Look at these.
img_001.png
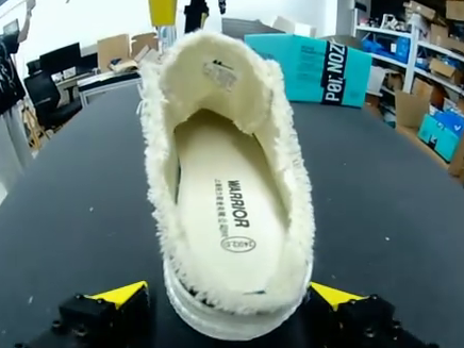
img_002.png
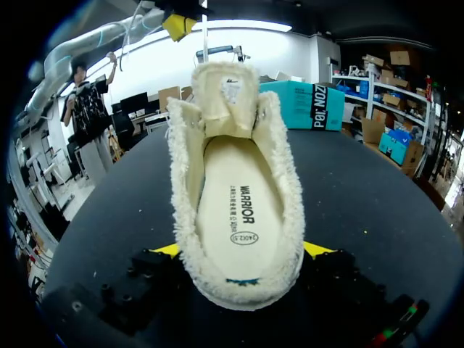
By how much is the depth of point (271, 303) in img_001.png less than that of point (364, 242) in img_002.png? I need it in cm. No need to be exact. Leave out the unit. 3
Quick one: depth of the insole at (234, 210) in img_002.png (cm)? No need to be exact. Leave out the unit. 10
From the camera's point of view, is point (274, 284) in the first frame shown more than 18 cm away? No.
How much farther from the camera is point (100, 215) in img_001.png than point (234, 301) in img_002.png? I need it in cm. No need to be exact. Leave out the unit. 11
